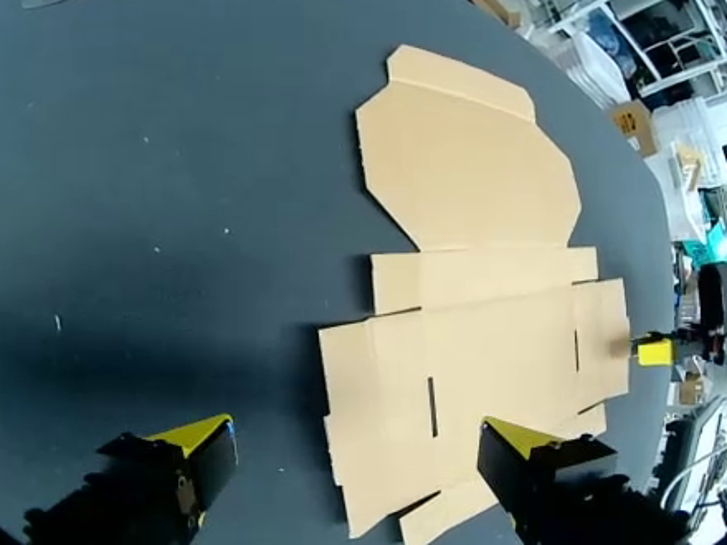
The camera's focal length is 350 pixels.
camera depth of pixel <359, 288> (mm)	211
deeper object, pixel <354, 192> vs pixel <270, 387>	pixel <354, 192>
measured depth of pixel <190, 284> (mm)	171
camera depth of pixel <432, 96> (mm)	260
measured depth of pixel <585, 443> (mm)	72
pixel <622, 263> camera distance (mm)	377
